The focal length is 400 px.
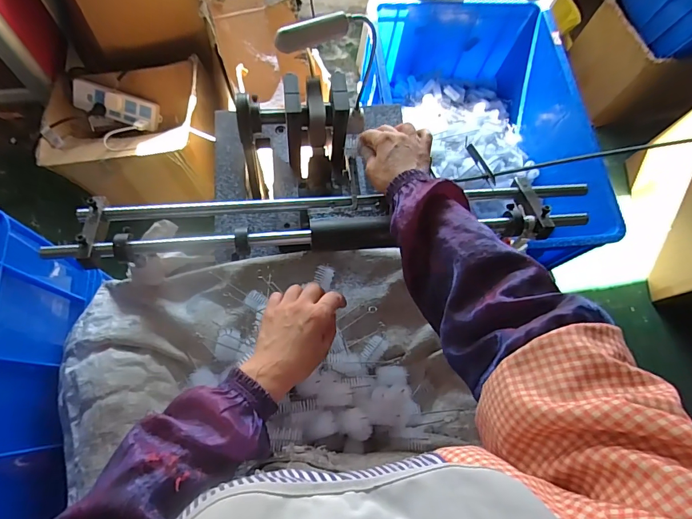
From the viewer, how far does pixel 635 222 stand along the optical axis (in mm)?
1315

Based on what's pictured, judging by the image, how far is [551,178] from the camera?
2.893 ft

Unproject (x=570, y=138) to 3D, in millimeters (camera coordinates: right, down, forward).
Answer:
(455, -248, 844)

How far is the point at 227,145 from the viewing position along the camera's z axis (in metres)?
0.641

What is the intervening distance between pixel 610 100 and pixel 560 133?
627mm

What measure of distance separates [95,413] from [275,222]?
1.091 feet

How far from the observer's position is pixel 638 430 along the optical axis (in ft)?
0.758

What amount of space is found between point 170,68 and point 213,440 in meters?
1.096

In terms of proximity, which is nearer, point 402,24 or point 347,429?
point 347,429

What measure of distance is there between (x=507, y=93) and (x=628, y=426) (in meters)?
0.996

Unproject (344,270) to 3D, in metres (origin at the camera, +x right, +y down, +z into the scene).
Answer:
(-0.003, 0.016, 0.584)

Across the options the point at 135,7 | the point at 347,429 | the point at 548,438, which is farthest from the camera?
the point at 135,7

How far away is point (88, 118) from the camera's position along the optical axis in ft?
3.868

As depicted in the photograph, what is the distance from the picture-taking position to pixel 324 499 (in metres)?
0.215

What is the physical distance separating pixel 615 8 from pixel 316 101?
121.5cm

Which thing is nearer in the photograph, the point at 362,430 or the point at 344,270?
the point at 362,430

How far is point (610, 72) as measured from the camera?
1.273 meters

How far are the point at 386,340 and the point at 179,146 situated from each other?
773 mm

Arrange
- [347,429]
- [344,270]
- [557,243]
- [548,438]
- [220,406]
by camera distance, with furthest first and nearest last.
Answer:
[557,243], [344,270], [347,429], [220,406], [548,438]

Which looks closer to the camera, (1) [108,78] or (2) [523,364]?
(2) [523,364]

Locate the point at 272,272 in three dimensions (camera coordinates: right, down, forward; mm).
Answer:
(-103, 18, 548)

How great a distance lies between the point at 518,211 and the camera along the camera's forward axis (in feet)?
1.632

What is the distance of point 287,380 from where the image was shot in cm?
39.0
